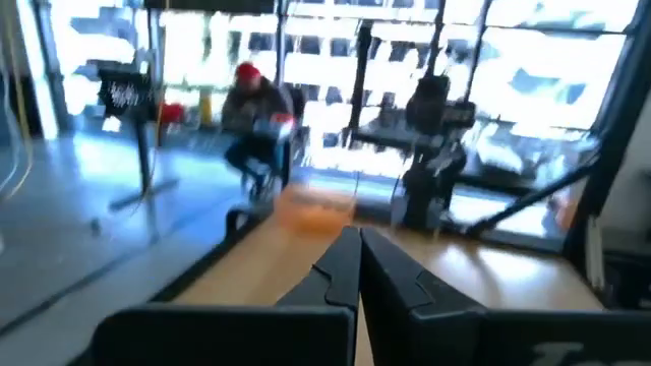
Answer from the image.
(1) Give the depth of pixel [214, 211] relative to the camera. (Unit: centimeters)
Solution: It's roughly 282.4 cm from the lens.
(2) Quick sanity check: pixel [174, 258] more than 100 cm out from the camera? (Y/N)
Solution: Y.
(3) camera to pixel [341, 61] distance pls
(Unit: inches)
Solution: Depth: 107.0 in.
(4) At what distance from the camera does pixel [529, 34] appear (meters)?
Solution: 2.140 m.
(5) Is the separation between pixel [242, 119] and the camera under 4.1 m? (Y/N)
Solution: Y.
